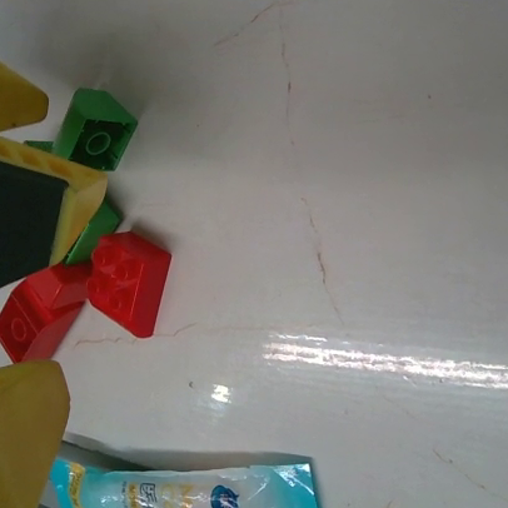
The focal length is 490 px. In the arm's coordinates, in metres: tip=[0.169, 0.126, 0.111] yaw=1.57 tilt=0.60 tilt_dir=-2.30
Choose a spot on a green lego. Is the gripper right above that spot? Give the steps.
Green lego: pixel (95, 130)
Going straight down, the gripper lands at: (435, 282)
Offset right in the image ≈ -0.160 m
Offset up in the image ≈ 0.061 m
Image right, in the arm's axes = (cos(yaw), sin(yaw)) = (cos(1.57), sin(1.57)) = (0.001, 1.000)
Image up, in the arm's axes = (-sin(yaw), cos(yaw)) = (-1.000, 0.001)
Move = offset right × image right + offset up × image up = -0.160 × (0.001, 1.000) + 0.061 × (-1.000, 0.001) = (-0.061, -0.160) m
Goal = tip + move = (0.169, 0.126) + (-0.061, -0.160) = (0.108, -0.034) m
Distance to move = √((-0.061)² + (-0.160)²) = 0.171 m
Lined up (within 0.02 m)? 0.171 ≥ 0.02, so no
